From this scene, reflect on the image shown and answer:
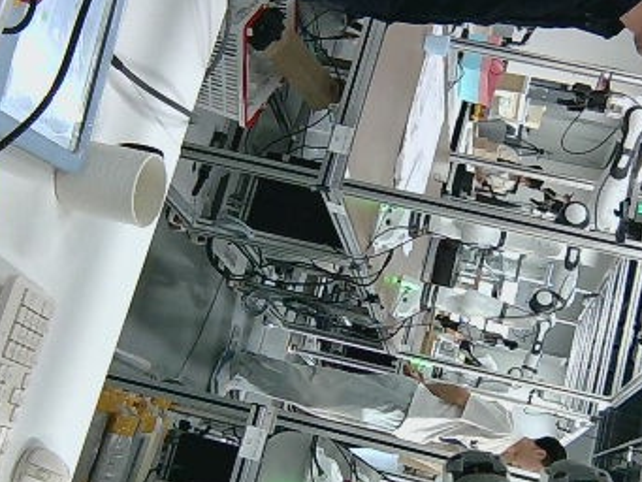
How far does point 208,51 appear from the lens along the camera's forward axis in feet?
4.378

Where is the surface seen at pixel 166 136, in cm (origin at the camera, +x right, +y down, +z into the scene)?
(-21.0, -14.2, 124.8)

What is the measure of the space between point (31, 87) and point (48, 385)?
14.99 inches

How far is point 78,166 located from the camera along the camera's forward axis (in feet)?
3.187

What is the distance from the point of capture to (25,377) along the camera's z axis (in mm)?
981

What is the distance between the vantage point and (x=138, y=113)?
1.154 m

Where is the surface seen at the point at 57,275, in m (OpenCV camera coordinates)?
(-0.302, 0.042, 1.041)

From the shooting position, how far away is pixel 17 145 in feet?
2.903

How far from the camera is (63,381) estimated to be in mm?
1105

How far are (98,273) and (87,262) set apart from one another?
0.121 ft

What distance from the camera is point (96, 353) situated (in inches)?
46.39

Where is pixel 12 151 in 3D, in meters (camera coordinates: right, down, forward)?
(-0.302, -0.086, 0.906)

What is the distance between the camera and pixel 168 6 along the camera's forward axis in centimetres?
118.2

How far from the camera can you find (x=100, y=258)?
1137mm
